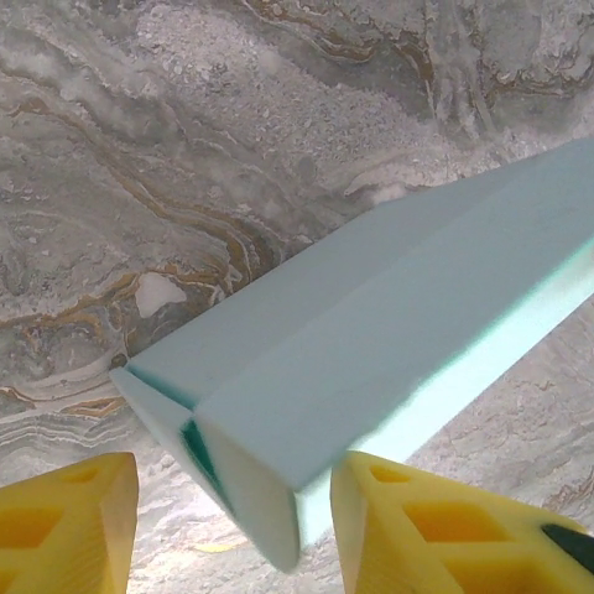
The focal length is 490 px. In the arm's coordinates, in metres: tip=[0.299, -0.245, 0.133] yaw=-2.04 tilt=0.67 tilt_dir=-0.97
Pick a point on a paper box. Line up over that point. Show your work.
Paper box: at (381, 335)
Spot straight below the gripper: (133, 416)
Offset right in the picture: about 0.041 m
Offset up in the picture: about 0.028 m
Picture right, in the arm's axes = (cos(yaw), sin(yaw)) = (cos(-2.04), sin(-2.04)) = (-0.452, -0.892)
Picture up, in the arm's axes = (-sin(yaw), cos(yaw)) = (0.892, -0.452)
Move = offset right * picture right + offset up * picture up = 0.041 * (-0.452, -0.892) + 0.028 * (0.892, -0.452) = (0.006, -0.049) m
New position = tip + move = (0.299, -0.245) + (0.006, -0.049) = (0.305, -0.294) m
Length of the move = sqrt(0.006^2 + (-0.049)^2) = 0.049 m
Lined up before the move (within 0.02 m)? 0.049 >= 0.02, so no
